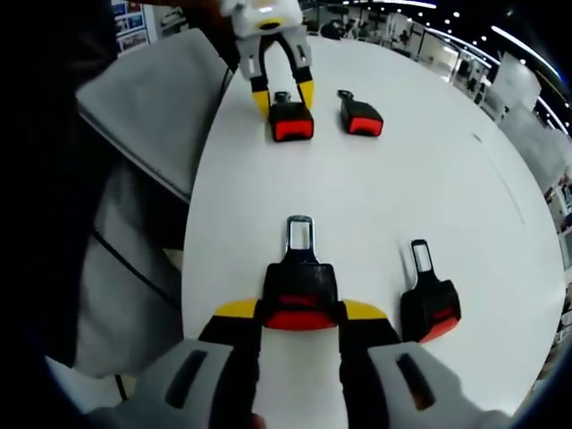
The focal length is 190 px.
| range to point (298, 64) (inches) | 7.2 |
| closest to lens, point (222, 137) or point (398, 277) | point (398, 277) |
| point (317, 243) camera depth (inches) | 6.1 |
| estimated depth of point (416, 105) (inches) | 11.9 |
